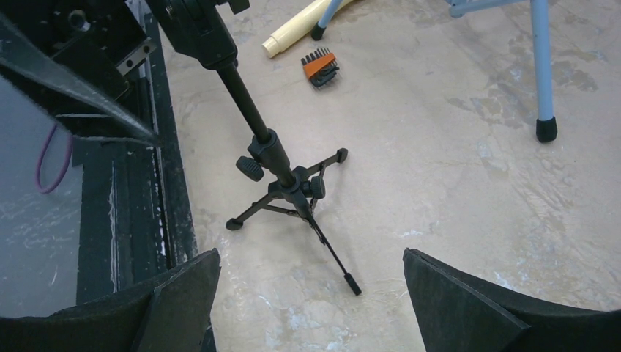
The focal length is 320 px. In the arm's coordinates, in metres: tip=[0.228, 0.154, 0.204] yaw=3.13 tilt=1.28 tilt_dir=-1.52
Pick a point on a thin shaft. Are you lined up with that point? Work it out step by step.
Thin shaft: pixel (229, 75)
Going straight down, the gripper lands at: (349, 316)
Gap right in the image ≈ -0.043 m
Gap up in the image ≈ 0.104 m
Image right, in the arm's axes = (cos(yaw), sin(yaw)) = (cos(3.13), sin(3.13)) = (-1.000, 0.012)
Image up, in the arm's axes = (-sin(yaw), cos(yaw)) = (-0.012, -1.000)
Move = gap right × image right + gap up × image up = -0.043 × (-1.000, 0.012) + 0.104 × (-0.012, -1.000) = (0.042, -0.105) m
Target = tip + move = (0.228, 0.154) + (0.042, -0.105) = (0.270, 0.049) m
Length of the move = √(0.042² + (-0.105)²) = 0.113 m
Lined up (within 0.02 m)? 0.113 ≥ 0.02, so no
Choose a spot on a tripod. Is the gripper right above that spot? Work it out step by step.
Tripod: pixel (188, 18)
Going straight down, the gripper lands at: (349, 316)
Gap right in the image ≈ -0.050 m
Gap up in the image ≈ 0.105 m
Image right, in the arm's axes = (cos(yaw), sin(yaw)) = (cos(3.13), sin(3.13)) = (-1.000, 0.012)
Image up, in the arm's axes = (-sin(yaw), cos(yaw)) = (-0.012, -1.000)
Move = gap right × image right + gap up × image up = -0.050 × (-1.000, 0.012) + 0.105 × (-0.012, -1.000) = (0.049, -0.106) m
Target = tip + move = (0.228, 0.154) + (0.049, -0.106) = (0.277, 0.048) m
Length of the move = √(0.049² + (-0.106)²) = 0.117 m
Lined up (within 0.02 m)? 0.117 ≥ 0.02, so no
